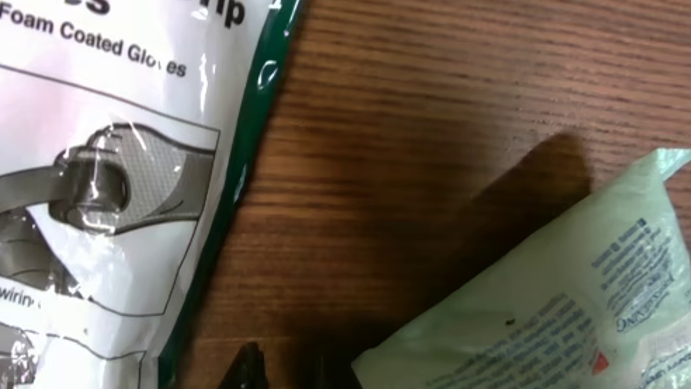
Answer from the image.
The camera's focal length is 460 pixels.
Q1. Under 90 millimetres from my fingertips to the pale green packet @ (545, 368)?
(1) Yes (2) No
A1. 1

